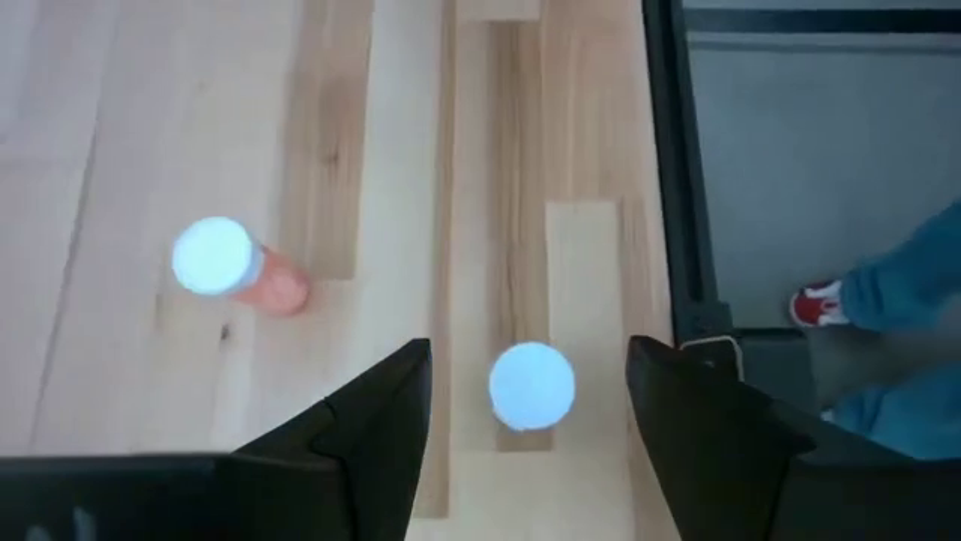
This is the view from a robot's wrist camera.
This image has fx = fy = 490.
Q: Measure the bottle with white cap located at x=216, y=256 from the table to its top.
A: approximately 6.2cm
